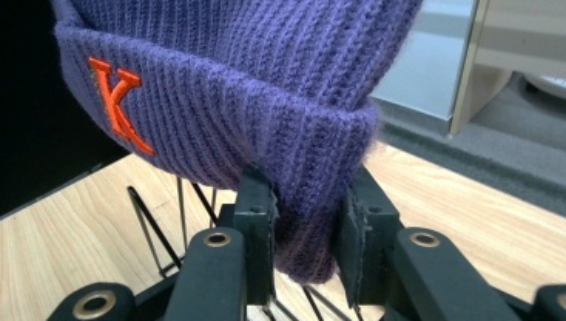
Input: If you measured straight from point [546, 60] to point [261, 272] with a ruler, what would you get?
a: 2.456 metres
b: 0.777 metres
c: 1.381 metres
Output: c
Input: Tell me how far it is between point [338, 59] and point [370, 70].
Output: 0.007 metres
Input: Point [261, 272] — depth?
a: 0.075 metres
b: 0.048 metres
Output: a
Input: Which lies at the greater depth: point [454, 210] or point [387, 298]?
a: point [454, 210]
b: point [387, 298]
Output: a
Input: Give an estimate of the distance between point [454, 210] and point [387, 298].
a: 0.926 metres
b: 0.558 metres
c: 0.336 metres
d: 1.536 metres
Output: c
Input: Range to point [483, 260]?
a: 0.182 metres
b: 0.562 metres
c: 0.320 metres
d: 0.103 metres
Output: c
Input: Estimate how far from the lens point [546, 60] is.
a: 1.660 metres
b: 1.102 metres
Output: b
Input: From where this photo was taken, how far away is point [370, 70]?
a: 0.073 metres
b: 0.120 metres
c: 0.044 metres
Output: a
